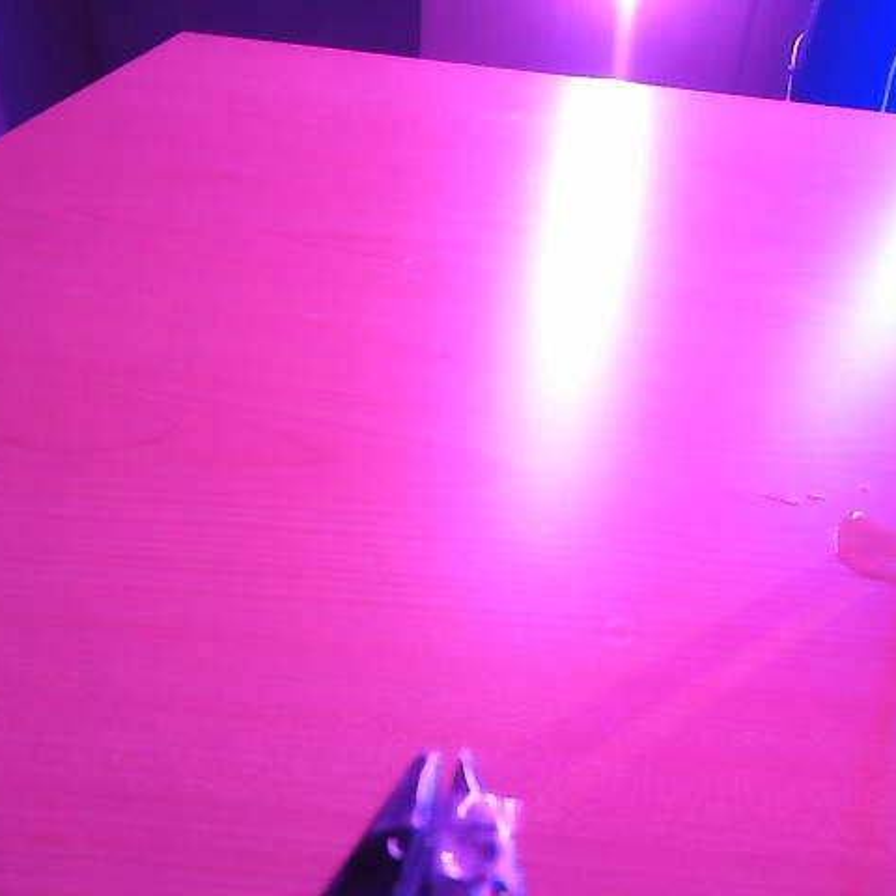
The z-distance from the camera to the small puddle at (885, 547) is 31.7 centimetres.
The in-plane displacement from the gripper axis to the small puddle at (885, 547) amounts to 14.1 centimetres right and 10.6 centimetres down.
